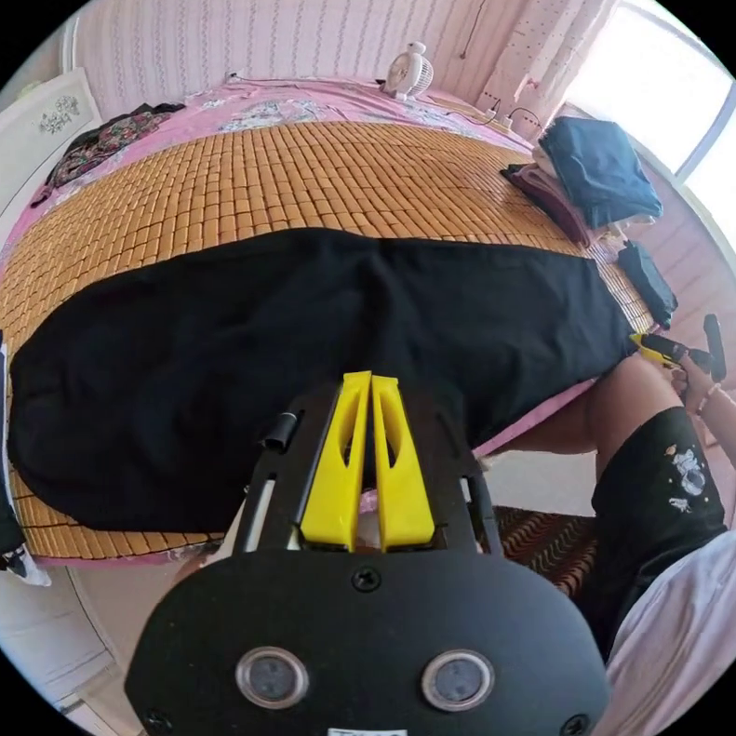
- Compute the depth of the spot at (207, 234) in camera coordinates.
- I'd say 27.6 cm.
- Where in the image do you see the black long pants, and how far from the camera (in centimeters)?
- (299, 346), 21.5 cm
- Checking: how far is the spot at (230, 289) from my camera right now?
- The camera is 21.6 cm from the spot at (230, 289).
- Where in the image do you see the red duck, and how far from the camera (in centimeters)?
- This photo doesn't show any red duck.
